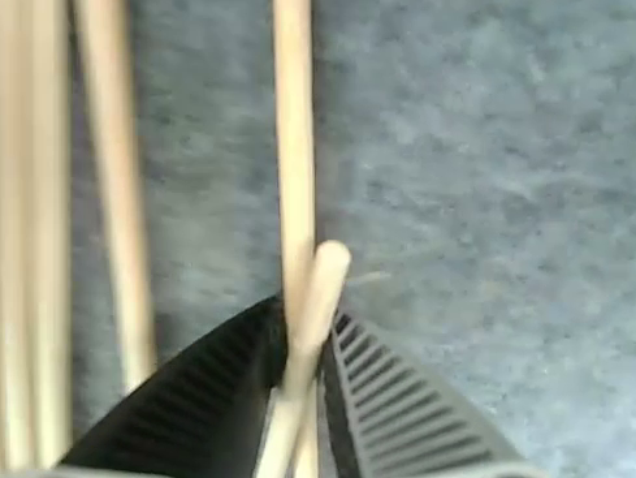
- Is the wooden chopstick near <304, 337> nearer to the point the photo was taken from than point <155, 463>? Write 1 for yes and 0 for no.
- 0
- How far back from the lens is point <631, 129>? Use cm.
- About 11.6 cm.
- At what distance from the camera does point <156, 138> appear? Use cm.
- About 12.3 cm.
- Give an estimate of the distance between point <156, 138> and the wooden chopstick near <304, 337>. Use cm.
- About 5.2 cm.
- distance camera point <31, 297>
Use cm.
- About 13.8 cm.
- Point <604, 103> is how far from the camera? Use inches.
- About 4.5 in.
